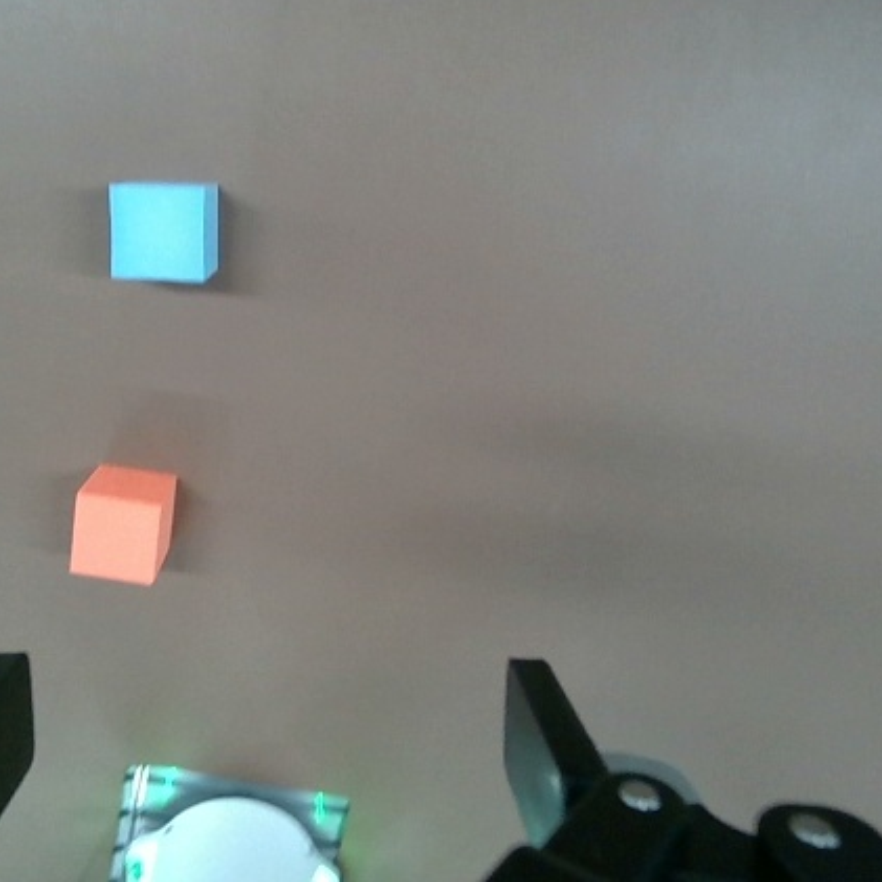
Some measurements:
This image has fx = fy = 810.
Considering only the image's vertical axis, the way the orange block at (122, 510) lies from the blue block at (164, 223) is down.
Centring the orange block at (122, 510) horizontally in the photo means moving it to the right.
